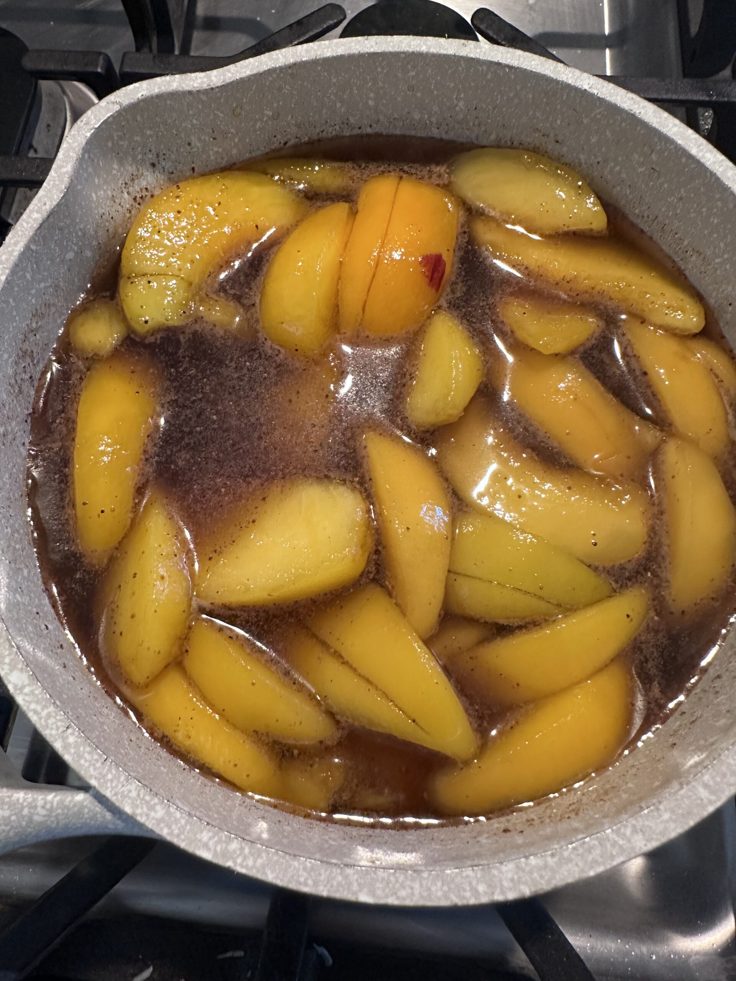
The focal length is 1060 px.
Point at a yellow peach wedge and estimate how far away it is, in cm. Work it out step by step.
Location: (596, 273)
Endpoints: (470, 228), (703, 312)
Size in pixels = √((703 − 470)² + (312 − 228)²) = 248 px
Real size ≈ 6.5 cm
Depth = focal length × real size / size in pixels = 1060 × 6.5 / 248 = 27.8 cm
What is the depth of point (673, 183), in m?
0.264
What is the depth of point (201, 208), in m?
0.276
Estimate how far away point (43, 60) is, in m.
0.288
